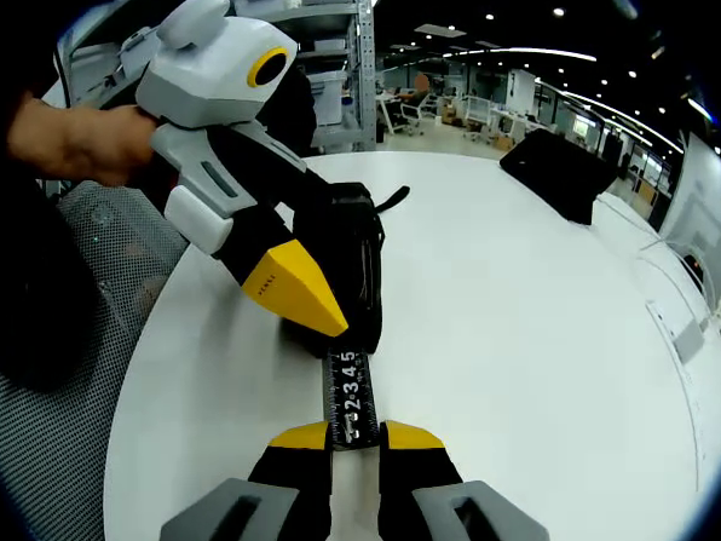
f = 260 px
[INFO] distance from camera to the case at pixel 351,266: 12.5 centimetres
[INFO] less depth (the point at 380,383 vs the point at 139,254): The point at 380,383
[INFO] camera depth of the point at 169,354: 15.3 centimetres
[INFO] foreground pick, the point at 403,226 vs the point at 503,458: The point at 503,458
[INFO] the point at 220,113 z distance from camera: 10.3 centimetres
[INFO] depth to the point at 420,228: 26.3 centimetres
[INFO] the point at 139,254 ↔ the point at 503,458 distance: 37.1 centimetres
